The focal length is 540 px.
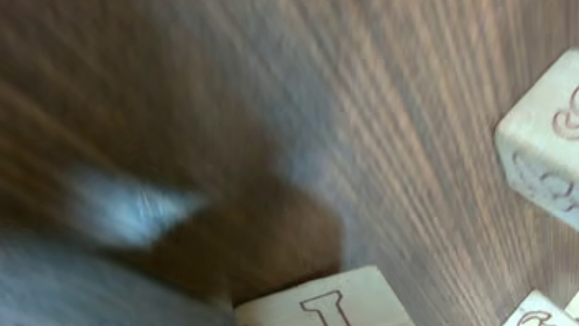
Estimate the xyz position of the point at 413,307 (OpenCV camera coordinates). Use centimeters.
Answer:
(3.6, 4.2, 15.0)

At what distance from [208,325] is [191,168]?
0.118 ft

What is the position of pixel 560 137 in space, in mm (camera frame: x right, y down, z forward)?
(60, -6, 113)

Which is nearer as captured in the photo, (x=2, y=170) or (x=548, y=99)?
(x=2, y=170)

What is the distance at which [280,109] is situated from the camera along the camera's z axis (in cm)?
8.6

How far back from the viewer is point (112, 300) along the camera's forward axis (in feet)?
0.282

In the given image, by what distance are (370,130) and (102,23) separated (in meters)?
0.052

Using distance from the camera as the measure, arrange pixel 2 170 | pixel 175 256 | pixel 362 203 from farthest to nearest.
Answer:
pixel 362 203, pixel 175 256, pixel 2 170

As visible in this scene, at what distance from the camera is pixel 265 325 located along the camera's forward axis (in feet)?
0.321

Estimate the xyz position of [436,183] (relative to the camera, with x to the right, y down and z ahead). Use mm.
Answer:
(35, 5, 123)

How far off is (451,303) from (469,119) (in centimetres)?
7.4

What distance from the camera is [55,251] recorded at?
0.076 m

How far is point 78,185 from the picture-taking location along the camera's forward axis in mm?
73

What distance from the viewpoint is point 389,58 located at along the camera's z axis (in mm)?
94

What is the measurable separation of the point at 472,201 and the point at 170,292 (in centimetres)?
8.4

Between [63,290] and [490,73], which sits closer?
[63,290]

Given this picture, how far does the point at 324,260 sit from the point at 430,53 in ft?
0.156

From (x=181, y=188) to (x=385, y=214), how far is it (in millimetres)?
52

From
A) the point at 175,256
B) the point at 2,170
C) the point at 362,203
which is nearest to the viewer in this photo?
the point at 2,170

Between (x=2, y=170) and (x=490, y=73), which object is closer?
(x=2, y=170)

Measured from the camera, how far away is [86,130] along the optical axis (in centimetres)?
7.0

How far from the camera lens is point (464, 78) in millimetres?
108

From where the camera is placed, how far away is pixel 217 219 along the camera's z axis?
9.0 cm
